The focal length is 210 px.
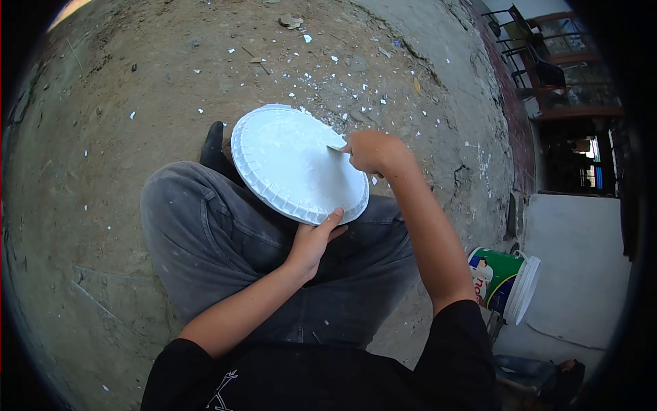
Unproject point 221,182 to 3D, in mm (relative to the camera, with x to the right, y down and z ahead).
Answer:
(-150, -39, 306)

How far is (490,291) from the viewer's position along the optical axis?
616 millimetres

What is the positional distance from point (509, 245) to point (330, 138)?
162.5 cm

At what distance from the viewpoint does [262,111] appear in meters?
0.410

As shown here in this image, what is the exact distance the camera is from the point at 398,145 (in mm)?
259

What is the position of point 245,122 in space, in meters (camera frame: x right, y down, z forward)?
(-0.138, -0.165, 0.368)

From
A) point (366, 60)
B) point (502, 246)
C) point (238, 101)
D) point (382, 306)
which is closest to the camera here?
point (382, 306)

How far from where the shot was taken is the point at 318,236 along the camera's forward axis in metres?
0.315

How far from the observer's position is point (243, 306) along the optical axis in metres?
0.270

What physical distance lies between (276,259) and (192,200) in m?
0.186

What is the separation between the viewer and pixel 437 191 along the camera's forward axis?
66.7 centimetres

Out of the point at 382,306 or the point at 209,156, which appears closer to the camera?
the point at 209,156

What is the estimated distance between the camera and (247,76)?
448mm

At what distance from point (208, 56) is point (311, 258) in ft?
1.868

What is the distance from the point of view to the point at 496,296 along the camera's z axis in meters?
0.576

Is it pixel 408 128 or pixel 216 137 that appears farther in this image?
pixel 408 128

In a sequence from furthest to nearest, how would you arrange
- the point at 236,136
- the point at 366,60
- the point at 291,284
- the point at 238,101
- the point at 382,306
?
the point at 366,60 → the point at 238,101 → the point at 382,306 → the point at 236,136 → the point at 291,284

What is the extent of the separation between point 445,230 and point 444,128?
66.0 cm

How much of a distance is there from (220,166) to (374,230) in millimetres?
327

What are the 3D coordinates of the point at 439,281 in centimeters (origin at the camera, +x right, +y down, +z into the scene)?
(17.3, 10.3, 24.7)

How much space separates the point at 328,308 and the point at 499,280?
792 mm

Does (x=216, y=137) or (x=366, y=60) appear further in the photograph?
(x=366, y=60)

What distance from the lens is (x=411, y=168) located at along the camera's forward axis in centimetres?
25.0
